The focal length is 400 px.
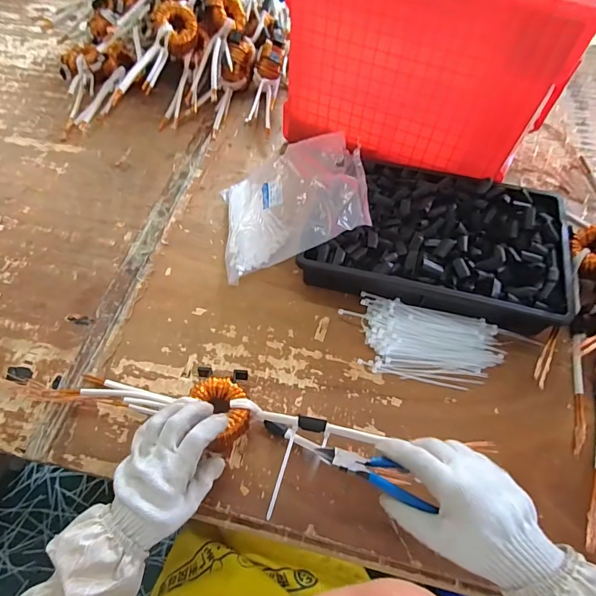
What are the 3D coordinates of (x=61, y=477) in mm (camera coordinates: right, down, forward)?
(-707, 538, 1091)

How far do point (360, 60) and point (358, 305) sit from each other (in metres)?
0.357

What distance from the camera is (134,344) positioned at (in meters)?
0.543

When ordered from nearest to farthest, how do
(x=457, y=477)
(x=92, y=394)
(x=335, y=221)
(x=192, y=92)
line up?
(x=457, y=477), (x=92, y=394), (x=335, y=221), (x=192, y=92)

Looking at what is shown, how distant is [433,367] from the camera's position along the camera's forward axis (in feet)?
1.820

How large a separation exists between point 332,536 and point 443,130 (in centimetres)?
60.2

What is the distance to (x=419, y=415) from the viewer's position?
1.702 feet

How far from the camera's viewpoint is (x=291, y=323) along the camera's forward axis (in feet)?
1.906

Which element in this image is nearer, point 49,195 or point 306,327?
point 306,327

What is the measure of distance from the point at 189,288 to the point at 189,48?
1.686ft

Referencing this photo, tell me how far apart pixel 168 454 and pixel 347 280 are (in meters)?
0.347

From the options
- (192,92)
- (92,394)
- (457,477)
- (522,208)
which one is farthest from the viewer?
(192,92)

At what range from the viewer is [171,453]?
38.1 centimetres

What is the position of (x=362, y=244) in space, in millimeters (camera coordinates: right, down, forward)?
(91, -71, 606)

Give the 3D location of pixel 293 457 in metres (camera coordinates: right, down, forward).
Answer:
(-0.007, 0.196, 0.467)

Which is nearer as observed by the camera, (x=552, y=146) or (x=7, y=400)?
(x=7, y=400)

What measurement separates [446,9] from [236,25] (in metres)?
0.435

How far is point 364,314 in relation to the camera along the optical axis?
0.593 meters

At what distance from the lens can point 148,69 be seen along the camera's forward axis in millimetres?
799

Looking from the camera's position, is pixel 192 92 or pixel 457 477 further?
pixel 192 92

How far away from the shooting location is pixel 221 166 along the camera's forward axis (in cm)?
76.8

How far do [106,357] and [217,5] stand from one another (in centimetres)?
69.2

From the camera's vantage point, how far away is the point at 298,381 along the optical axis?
531 millimetres
